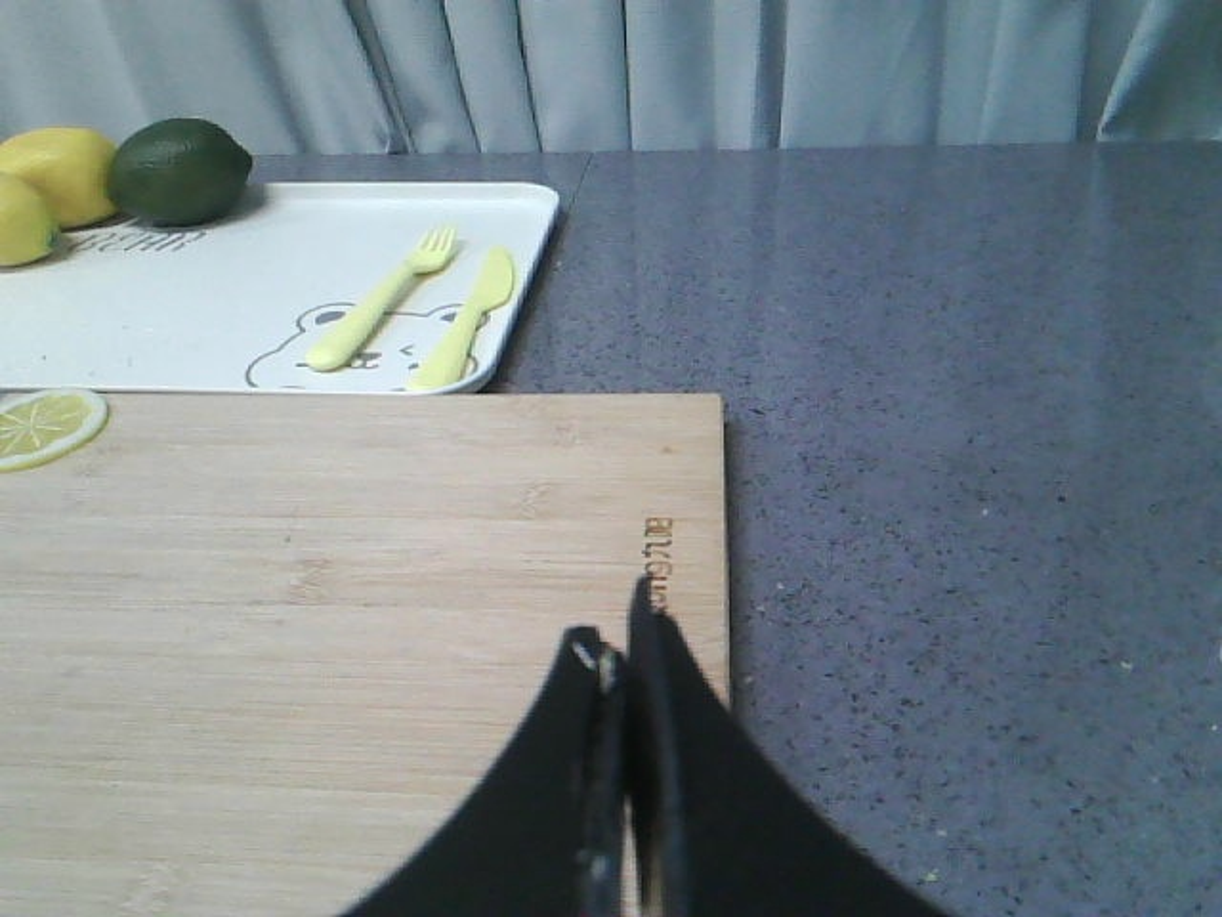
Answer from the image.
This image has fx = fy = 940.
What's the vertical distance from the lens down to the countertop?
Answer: about 0.239 m
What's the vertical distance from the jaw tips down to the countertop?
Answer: about 0.146 m
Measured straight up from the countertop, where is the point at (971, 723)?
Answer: about 0.000 m
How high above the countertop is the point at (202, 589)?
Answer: about 0.016 m
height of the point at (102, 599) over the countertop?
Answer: about 0.016 m
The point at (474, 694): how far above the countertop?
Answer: about 0.017 m
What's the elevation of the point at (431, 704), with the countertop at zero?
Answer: about 0.017 m
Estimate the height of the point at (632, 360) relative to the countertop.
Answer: about 0.000 m
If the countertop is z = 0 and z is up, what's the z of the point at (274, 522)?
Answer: about 0.017 m
